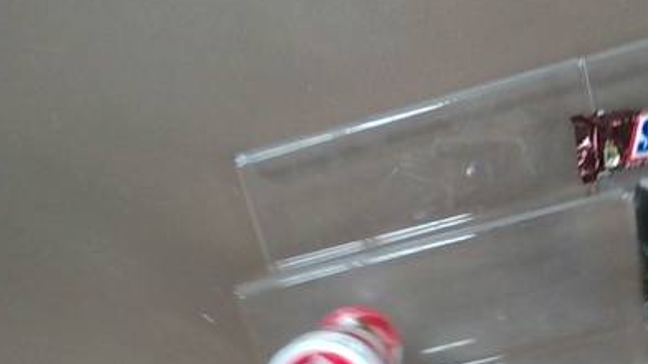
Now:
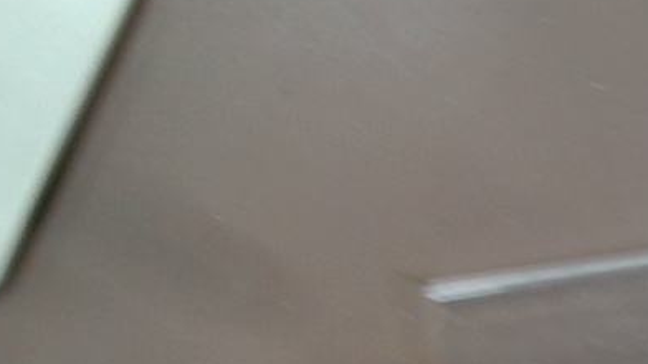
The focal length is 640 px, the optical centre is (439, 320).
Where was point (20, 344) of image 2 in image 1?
out of view
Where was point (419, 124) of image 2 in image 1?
[213, 2]
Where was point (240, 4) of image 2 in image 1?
out of view
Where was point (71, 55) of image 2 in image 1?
out of view
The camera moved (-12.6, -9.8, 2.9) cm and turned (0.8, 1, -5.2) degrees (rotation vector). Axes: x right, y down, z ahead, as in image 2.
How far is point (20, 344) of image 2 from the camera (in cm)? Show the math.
Match in image 1: out of view, so can't triangulate
Depth by eye ≈ 44.2 cm
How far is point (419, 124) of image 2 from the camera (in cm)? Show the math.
Match in image 1: (213, 2)
Lens distortion: small
Corrected for the turn = (213, 2) rotated by (-0.8, -1, 5.2) degrees = (231, -8)
Parallax in x = 231 - 419 = -188 px
Pixels from centre = 231 - 439 = -208 px
Depth = (focal length * move right - pixels from centre * move ahead) / parallax = (640 * (-12.6) - (-208) * 2.9) / (-188) = (-8064 - (-603.2)) / (-188) = -7460.8 / (-188) = 39.7 cm
